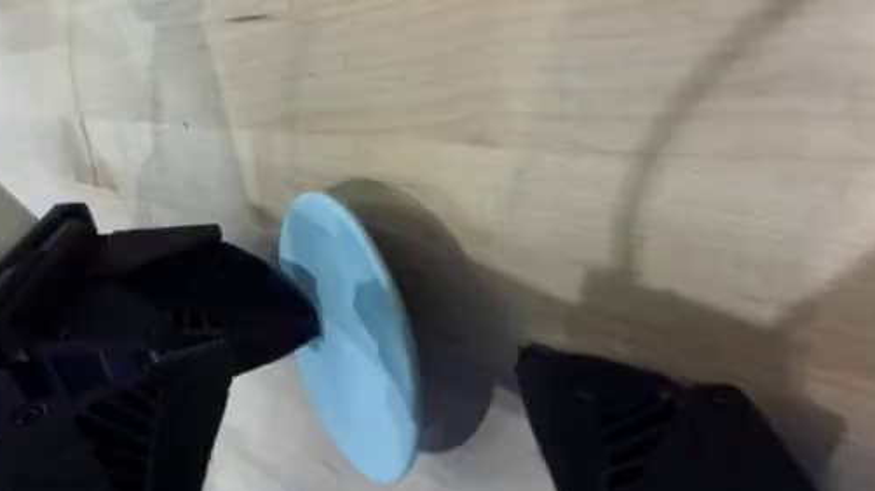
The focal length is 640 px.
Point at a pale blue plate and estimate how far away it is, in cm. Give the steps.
Pixel: (358, 363)
Edges: (311, 193), (393, 481)
Size in pixels = √((393 − 311)² + (481 − 193)²) = 299 px
Actual size ≈ 11.1 cm
Depth = focal length × actual size / size in pixels = 640 × 11.1 / 299 = 23.8 cm
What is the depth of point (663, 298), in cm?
16.9
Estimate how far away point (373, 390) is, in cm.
23.8
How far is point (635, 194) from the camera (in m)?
0.166
